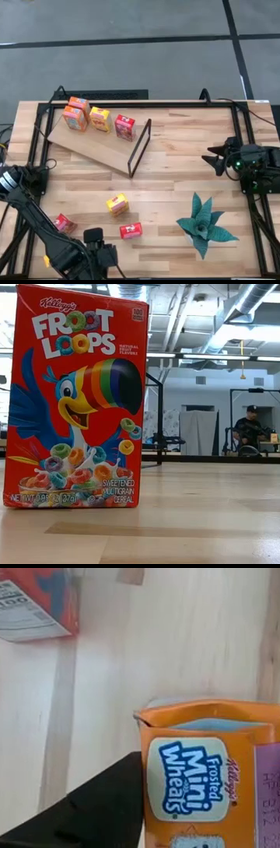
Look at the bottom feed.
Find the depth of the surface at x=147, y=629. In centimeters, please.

It's roughly 22.2 centimeters from the lens.

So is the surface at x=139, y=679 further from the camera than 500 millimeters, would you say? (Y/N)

N

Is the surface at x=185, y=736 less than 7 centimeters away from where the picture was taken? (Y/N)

N

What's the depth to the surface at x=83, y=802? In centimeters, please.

Estimated at 7.5 centimeters.

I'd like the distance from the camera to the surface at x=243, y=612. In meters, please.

0.219 meters.

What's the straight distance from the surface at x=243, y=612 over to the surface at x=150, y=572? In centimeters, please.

approx 6.2 centimeters

